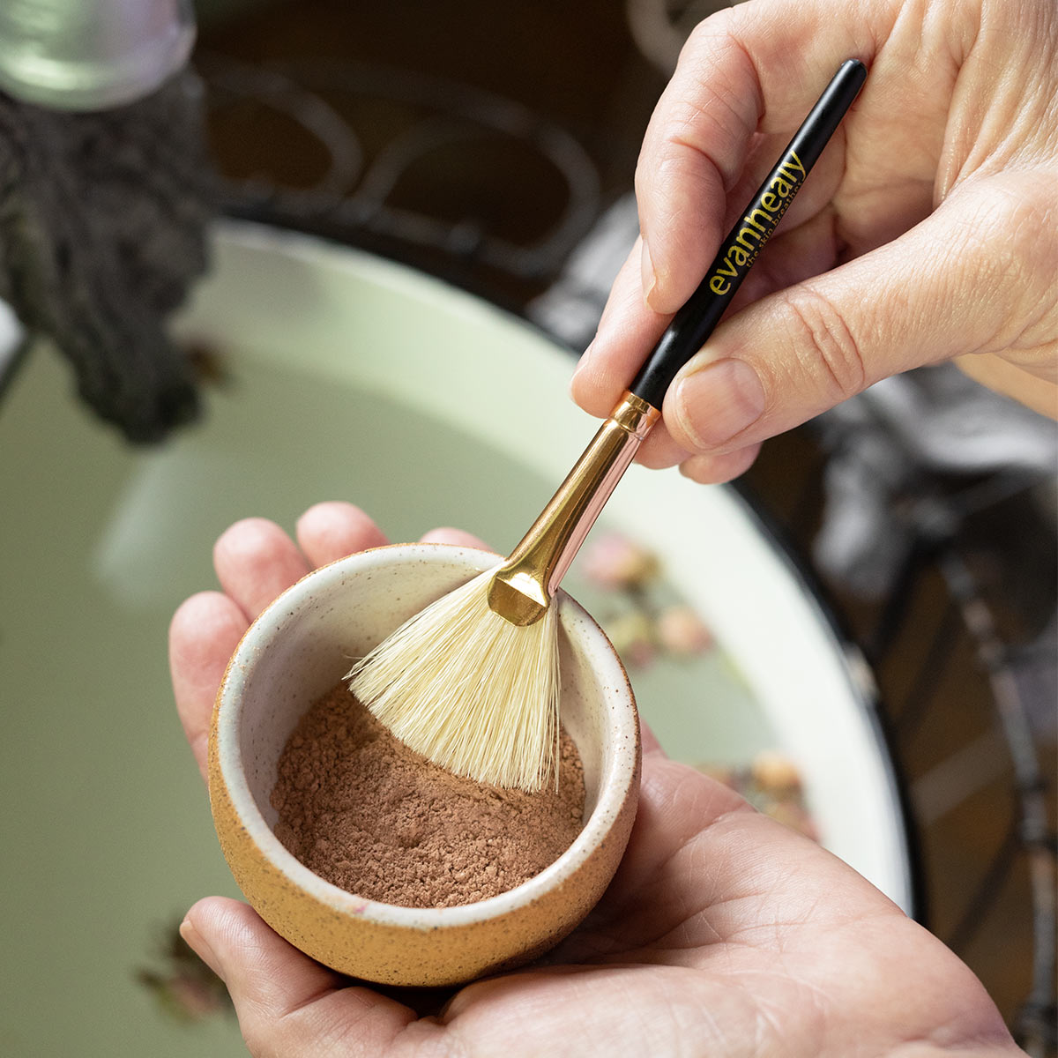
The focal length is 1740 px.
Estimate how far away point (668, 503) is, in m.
0.38
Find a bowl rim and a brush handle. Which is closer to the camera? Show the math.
Bowl rim: pixel (361, 904), depth ~ 26.5 cm
Brush handle: pixel (747, 237), depth ~ 30.2 cm
Comparison: 26.5 < 30.2
Closer: bowl rim
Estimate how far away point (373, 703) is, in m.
0.31
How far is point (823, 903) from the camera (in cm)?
29.5
